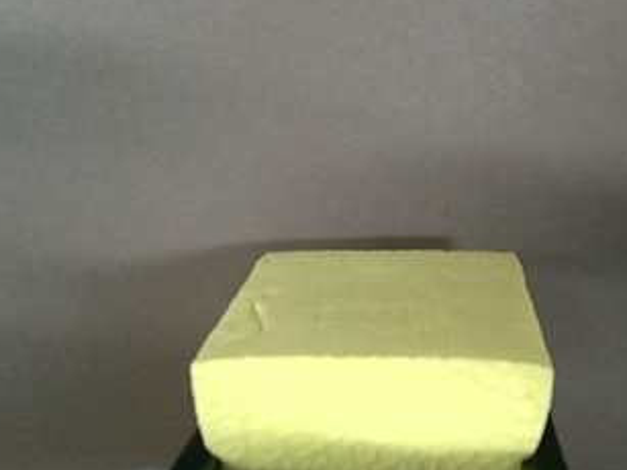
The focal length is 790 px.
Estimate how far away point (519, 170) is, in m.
0.21
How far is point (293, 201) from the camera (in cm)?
19.8
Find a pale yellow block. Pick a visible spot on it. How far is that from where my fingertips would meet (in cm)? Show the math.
Where the fingertips would meet: pixel (381, 459), depth ~ 16.4 cm
Pale yellow block: pixel (372, 387), depth ~ 12.3 cm
Forward = object depth - fingertip depth = 12.3 - 16.4 = -4.1 cm
Right of the fingertips ~ 0.1 cm
Down from the fingertips ~ -2.7 cm
Straight-line distance = sqrt(forward**2 + right**2 + down**2) = sqrt((-4.1)**2 + 0.1**2 + (-2.7)**2) = 4.9 cm
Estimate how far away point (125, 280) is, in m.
0.19
